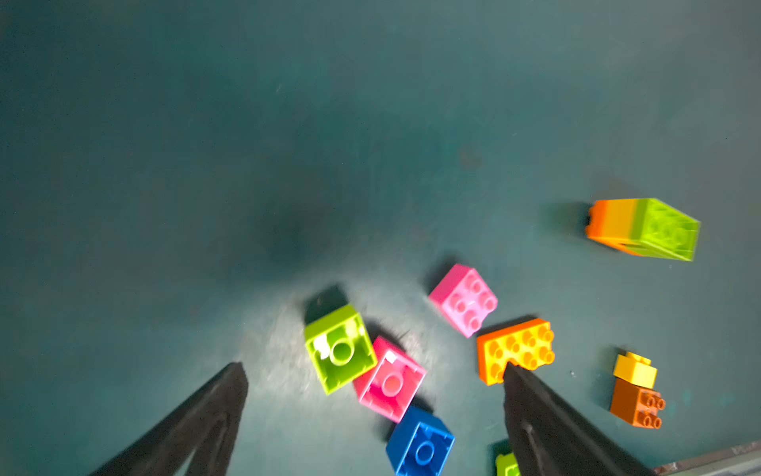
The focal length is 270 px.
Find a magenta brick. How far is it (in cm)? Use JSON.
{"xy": [463, 298], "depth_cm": 17.0}
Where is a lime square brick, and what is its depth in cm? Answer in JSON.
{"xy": [339, 348], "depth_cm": 14.7}
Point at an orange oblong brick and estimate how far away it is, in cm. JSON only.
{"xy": [519, 344], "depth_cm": 19.2}
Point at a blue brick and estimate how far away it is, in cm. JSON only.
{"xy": [421, 442], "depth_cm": 16.2}
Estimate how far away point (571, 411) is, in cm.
7.1
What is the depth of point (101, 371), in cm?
12.9
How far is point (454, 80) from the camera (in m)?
0.181
